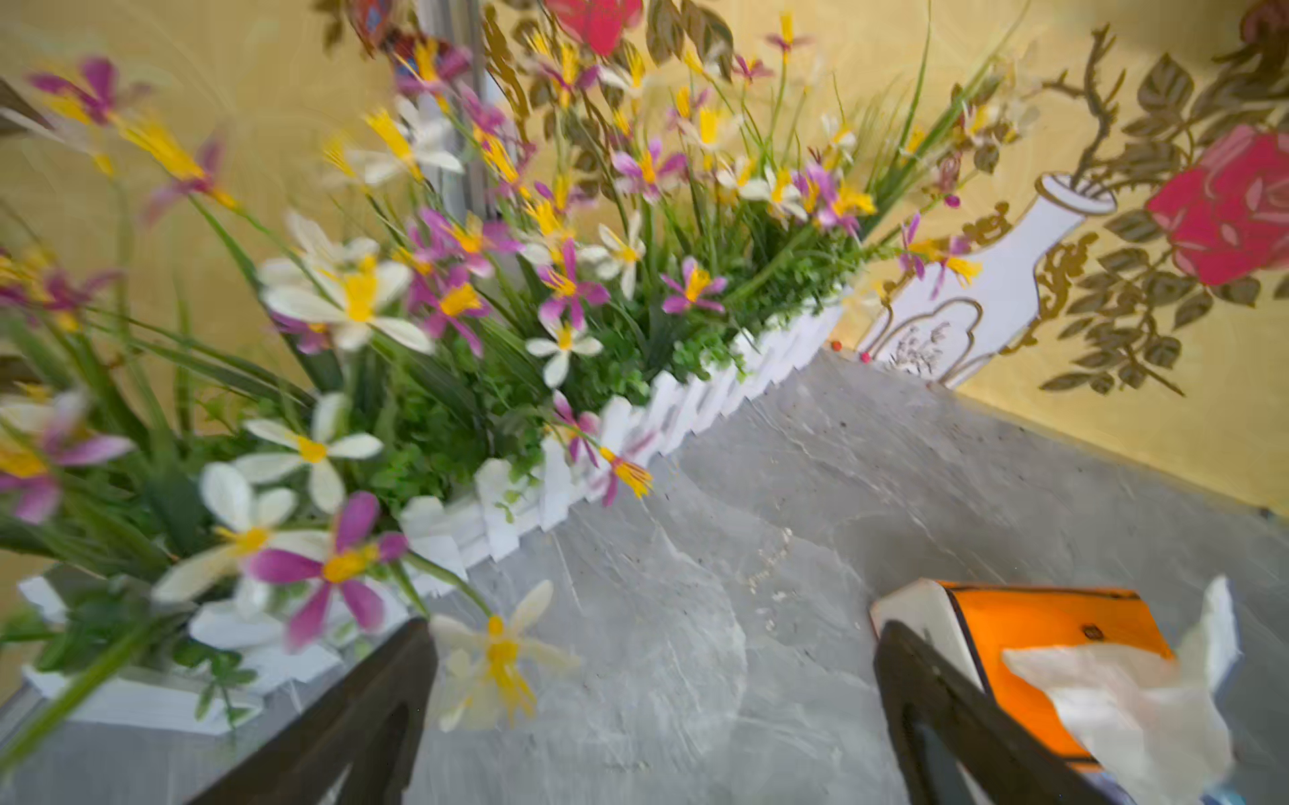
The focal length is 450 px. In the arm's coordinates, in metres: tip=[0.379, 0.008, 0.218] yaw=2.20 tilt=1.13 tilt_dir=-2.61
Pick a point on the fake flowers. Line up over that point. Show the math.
Fake flowers: pixel (558, 292)
Spot straight below the gripper: (573, 715)
Error right in the picture ≈ -0.034 m
Error up in the picture ≈ 0.135 m
Picture right, in the arm's axes = (cos(yaw), sin(yaw)) = (cos(2.20), sin(2.20)) = (-0.589, 0.808)
Picture up, in the arm's axes = (-sin(yaw), cos(yaw)) = (-0.808, -0.589)
Move = error right × picture right + error up × picture up = -0.034 × (-0.589, 0.808) + 0.135 × (-0.808, -0.589) = (-0.089, -0.107) m
Target = tip + move = (0.379, 0.008) + (-0.089, -0.107) = (0.290, -0.099) m
Distance to move = √((-0.089)² + (-0.107)²) = 0.139 m
Lined up already (within 0.02 m)? 0.139 ≥ 0.02, so no
